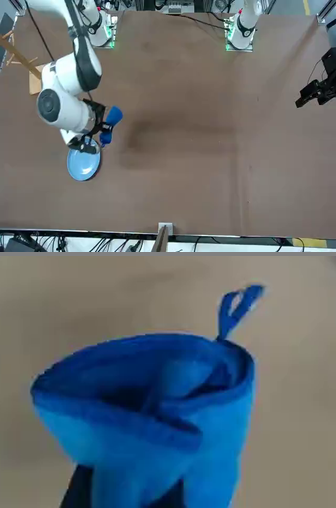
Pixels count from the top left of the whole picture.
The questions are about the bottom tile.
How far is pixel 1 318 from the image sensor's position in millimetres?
396

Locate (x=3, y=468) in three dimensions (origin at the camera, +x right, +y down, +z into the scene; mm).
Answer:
(-162, 85, 460)

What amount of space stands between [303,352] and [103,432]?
0.998ft

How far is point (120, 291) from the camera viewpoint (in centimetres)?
38.2

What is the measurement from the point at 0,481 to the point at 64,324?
0.18 metres

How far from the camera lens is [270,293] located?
37.9 cm

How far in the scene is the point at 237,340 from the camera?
395 millimetres

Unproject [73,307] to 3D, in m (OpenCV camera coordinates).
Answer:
(-0.080, -0.064, 0.389)

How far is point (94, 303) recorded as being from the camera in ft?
1.27

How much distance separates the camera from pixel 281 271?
1.217ft

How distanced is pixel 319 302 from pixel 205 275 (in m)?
0.10

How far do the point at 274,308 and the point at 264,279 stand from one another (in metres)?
0.03

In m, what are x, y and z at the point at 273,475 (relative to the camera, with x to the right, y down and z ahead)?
(0.099, 0.087, 0.450)

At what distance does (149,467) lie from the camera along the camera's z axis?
126 millimetres

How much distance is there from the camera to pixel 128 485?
4.86 inches

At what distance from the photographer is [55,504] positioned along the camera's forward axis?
1.558 feet
